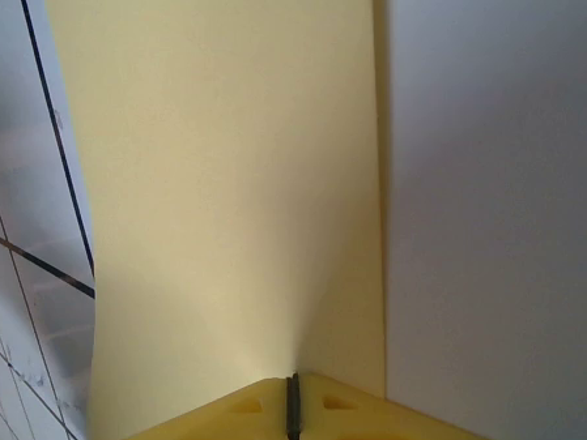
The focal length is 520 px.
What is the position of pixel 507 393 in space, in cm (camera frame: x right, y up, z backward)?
(2.6, -2.1, -6.3)

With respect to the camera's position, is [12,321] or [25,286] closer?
[25,286]

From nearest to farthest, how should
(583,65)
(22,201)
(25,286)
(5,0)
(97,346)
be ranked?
(583,65) → (5,0) → (97,346) → (22,201) → (25,286)

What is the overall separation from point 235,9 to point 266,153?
2.2 cm

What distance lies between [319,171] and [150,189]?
52mm

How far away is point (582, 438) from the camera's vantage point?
0.058 m

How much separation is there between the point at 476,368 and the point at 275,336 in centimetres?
3.9

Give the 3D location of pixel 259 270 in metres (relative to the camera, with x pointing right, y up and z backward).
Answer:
(-0.006, -0.009, -0.091)

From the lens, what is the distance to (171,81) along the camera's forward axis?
93 mm

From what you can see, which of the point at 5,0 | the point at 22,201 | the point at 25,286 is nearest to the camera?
the point at 5,0

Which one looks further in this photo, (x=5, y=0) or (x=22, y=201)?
(x=22, y=201)

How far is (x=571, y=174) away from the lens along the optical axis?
50 millimetres

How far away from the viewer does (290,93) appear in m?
0.073

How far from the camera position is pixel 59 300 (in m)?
0.196

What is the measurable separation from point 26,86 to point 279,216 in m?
0.110

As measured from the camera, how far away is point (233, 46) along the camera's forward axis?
0.078 m

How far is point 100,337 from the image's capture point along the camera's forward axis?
0.165m

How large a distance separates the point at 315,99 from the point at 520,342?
0.130ft

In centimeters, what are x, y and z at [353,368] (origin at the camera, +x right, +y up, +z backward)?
(1.0, -2.4, -8.2)

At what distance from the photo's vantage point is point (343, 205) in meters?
0.073

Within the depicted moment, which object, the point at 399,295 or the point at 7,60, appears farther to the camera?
the point at 7,60

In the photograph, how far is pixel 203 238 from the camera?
0.333 ft

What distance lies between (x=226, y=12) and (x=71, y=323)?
0.155 meters
